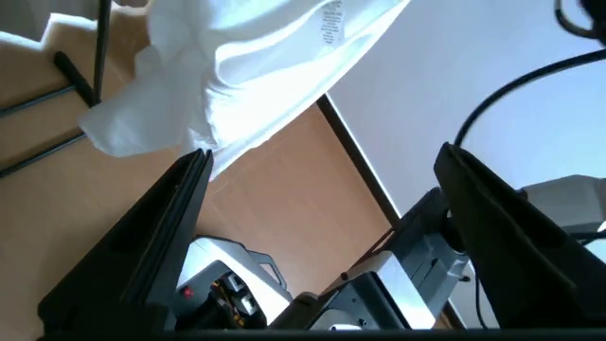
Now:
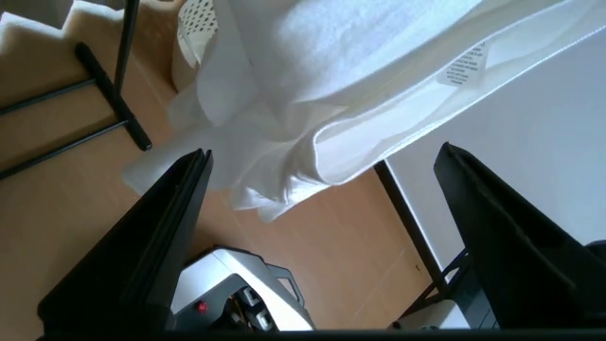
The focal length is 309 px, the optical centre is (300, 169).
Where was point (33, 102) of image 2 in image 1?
[16, 110]
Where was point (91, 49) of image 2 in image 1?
[69, 57]
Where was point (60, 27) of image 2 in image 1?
[39, 40]
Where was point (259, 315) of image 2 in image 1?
[244, 299]
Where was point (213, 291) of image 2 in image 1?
[198, 277]
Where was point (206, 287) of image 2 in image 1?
[191, 273]
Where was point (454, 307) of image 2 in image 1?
[391, 256]
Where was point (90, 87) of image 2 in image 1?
[70, 93]
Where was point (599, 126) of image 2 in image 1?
[542, 106]
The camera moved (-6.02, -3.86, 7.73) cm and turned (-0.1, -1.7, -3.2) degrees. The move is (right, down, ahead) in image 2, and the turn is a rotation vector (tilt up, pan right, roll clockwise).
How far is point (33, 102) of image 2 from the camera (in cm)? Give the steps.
Same point in image 1: (16, 110)
Lens distortion: small
Without the rotation = (16, 110) rotated by (0.1, 1.7, 3.2) degrees = (36, 96)
Parallax in y = 96 - 102 = -6 px, too small to triangulate
Depth ≈ 95.3 cm
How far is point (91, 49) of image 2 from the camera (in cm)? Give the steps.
Same point in image 1: (69, 57)
Lens distortion: small
Without the rotation = (69, 57) rotated by (0.1, 1.7, 3.2) degrees = (89, 47)
Parallax in x = 89 - 91 = -2 px, too small to triangulate
Depth ≈ 106.5 cm
